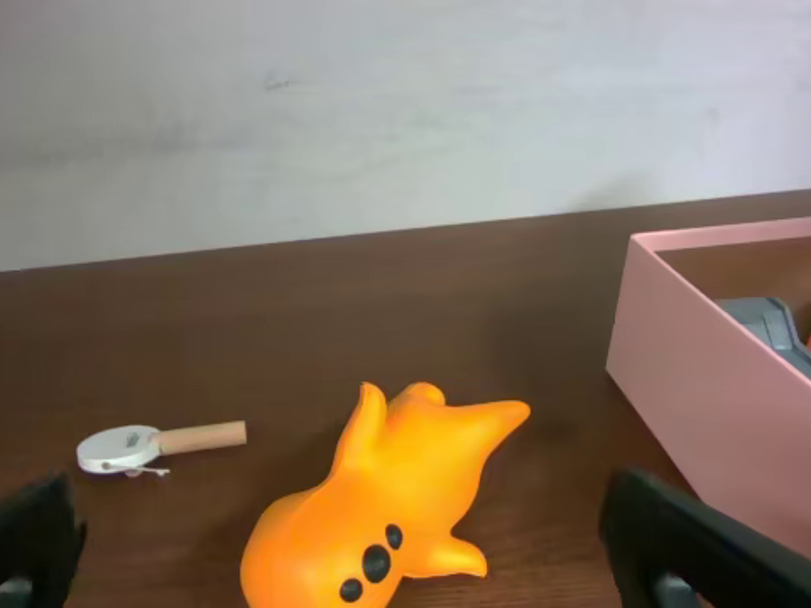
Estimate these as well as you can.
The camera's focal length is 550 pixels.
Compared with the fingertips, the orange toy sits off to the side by 0.2 cm to the right.
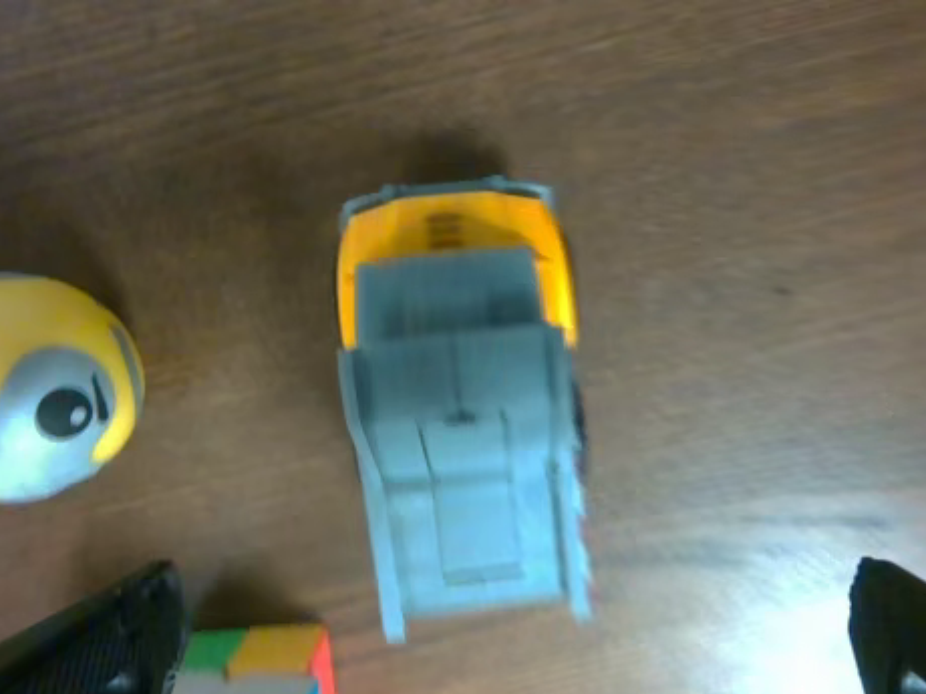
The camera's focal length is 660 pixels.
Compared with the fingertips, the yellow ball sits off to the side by 11.3 cm to the left.
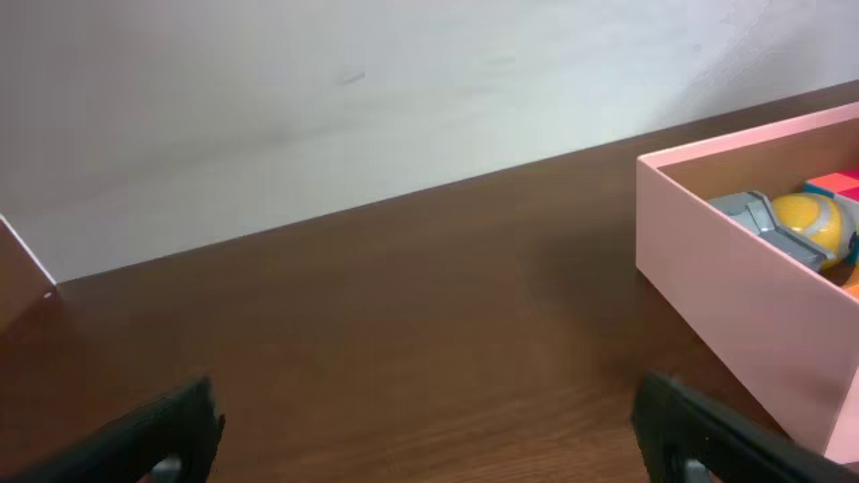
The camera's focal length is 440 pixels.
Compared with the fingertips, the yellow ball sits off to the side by 26.0 cm to the right.
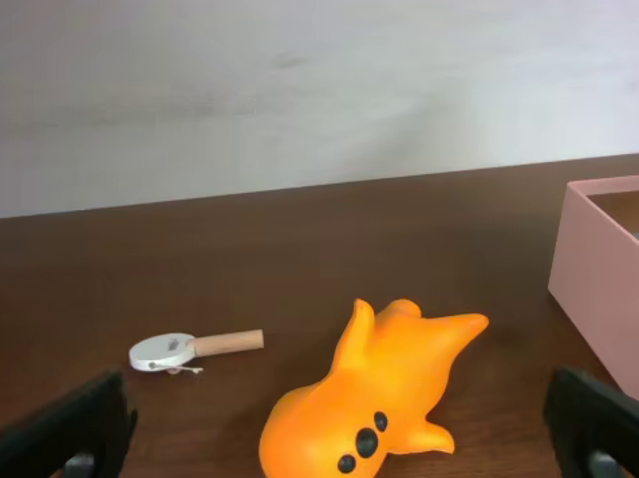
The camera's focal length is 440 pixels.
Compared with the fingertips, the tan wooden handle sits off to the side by 8.1 cm to the left.
